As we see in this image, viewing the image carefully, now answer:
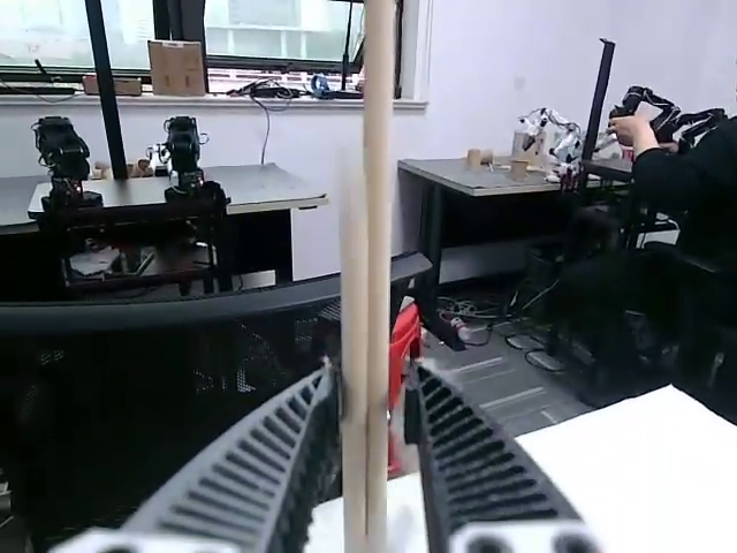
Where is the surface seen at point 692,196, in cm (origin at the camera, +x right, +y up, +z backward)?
(74.0, 18.7, -119.3)

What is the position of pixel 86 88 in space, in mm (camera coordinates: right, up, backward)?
(-936, 632, -1734)

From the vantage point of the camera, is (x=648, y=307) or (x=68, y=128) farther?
(x=648, y=307)

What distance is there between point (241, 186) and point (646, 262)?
136.2cm

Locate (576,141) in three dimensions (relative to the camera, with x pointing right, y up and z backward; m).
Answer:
(0.842, 0.557, -2.118)

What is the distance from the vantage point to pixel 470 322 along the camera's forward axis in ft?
7.61

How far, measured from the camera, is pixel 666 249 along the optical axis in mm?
1653

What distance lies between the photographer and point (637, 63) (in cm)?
257.6

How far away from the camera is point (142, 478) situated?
1.877 feet

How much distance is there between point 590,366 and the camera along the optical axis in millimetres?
1919

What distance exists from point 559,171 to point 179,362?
193.0 cm

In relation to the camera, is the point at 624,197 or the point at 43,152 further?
the point at 624,197

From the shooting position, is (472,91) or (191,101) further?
(472,91)

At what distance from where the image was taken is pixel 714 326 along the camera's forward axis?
61.93 inches

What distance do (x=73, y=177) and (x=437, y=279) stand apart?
1552mm

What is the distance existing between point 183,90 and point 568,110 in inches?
69.71

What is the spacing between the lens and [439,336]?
85.73 inches

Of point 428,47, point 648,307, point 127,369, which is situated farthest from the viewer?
point 428,47

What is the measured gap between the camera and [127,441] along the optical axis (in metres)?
0.54

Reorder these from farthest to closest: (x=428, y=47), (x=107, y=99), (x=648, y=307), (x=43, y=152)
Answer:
(x=428, y=47) → (x=648, y=307) → (x=107, y=99) → (x=43, y=152)

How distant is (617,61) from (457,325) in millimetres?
1519

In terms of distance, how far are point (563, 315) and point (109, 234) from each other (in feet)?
5.58

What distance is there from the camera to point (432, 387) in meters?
0.12
